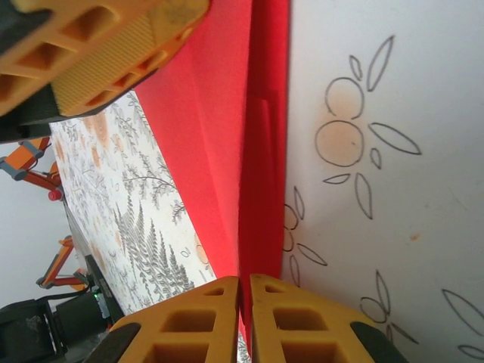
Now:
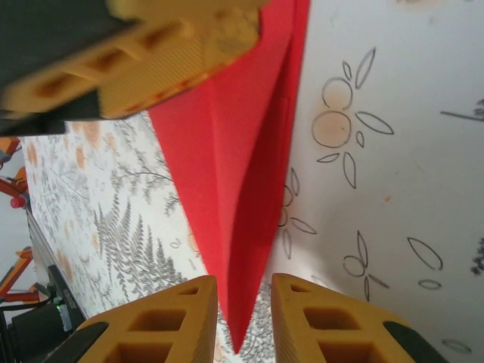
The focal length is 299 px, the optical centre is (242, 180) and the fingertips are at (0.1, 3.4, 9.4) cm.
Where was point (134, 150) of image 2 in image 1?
[139, 153]
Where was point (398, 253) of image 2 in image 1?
[430, 306]
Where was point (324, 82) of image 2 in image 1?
[328, 83]
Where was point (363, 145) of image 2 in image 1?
[380, 166]
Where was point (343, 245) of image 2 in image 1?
[359, 284]
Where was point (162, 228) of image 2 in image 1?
[172, 235]
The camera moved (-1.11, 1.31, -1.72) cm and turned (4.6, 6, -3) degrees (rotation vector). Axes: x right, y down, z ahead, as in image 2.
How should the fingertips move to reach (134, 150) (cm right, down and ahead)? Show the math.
Match in image 1: (139, 153)
Lens distortion: small
With the camera's turn undone = (139, 153) rotated by (-4.6, -6, 3) degrees = (104, 170)
Disparity in x = 104 - 134 = -30 px
Pixels from centre = 104 - 242 = -138 px
Depth = (focal length * move right - pixels from centre * move ahead) / disparity = (299 * (-1.11) - (-138) * (-1.72)) / (-30) = (-331.89 - 237.36) / (-30) = -569.25 / (-30) = 19.0 cm
Right of the camera = (x - centre x) * depth / focal length = (134 - 242) * 19.0 / 299 = -6.9 cm
Down from the camera = (y - centre y) * depth / focal length = (150 - 180) * 19.0 / 299 = -1.9 cm
From the fingertips = (right, down, depth) - fingertips = (-6.9, -1.9, 19.0) - (0.1, 3.4, 9.4) = (-7.0, -5.3, 9.6) cm
Between the fingers? no
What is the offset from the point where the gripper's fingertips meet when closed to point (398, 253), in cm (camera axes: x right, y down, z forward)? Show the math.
Match in image 1: (430, 306)
Lens distortion: small
With the camera's turn undone = (430, 306) rotated by (-4.6, -6, 3) degrees = (388, 336)
Disparity in y = 336 - 253 = 83 px
Pixels from centre = 336 - 180 = 156 px
Depth = (focal length * move down - pixels from centre * move ahead) / disparity = (299 * 1.31 - 156 * (-1.72)) / 83 = (391.69 - (-268.32)) / 83 = 660.01 / 83 = 8.0 cm
Right of the camera = (x - centre x) * depth / focal length = (398 - 242) * 8.0 / 299 = 4.2 cm
Down from the camera = (y - centre y) * depth / focal length = (253 - 180) * 8.0 / 299 = 2.0 cm
From the fingertips = (right, down, depth) - fingertips = (4.2, 2.0, 8.0) - (0.1, 3.4, 9.4) = (4.1, -1.4, -1.4) cm
Between the fingers? no
